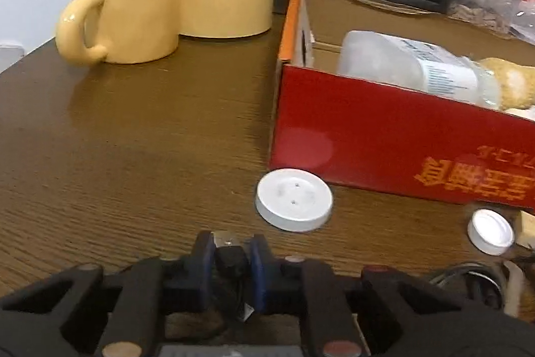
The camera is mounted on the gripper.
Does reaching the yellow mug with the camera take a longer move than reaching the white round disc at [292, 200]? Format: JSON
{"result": "yes"}
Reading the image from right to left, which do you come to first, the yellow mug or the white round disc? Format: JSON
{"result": "the white round disc"}
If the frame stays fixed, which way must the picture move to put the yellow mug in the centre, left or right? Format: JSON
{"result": "right"}
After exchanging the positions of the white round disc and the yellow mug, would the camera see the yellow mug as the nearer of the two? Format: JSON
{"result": "yes"}
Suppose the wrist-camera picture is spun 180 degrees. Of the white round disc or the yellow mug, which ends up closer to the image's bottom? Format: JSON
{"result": "the yellow mug"}
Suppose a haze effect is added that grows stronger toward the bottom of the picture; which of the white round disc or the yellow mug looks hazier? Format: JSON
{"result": "the white round disc"}
